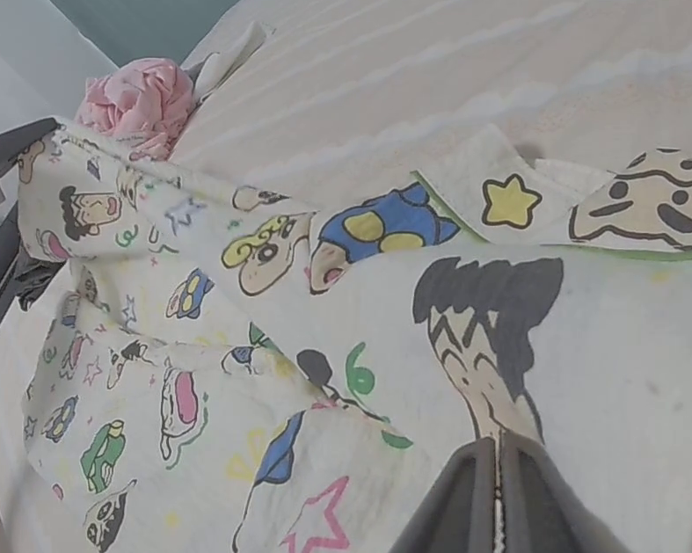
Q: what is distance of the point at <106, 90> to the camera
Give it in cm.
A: 68.5 cm
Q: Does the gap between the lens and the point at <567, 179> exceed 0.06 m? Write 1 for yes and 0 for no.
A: 1
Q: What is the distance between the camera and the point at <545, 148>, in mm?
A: 161 mm
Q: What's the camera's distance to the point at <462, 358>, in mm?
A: 97 mm
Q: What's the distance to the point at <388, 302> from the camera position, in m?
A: 0.122 m
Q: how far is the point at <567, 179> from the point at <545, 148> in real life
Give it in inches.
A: 1.0 in
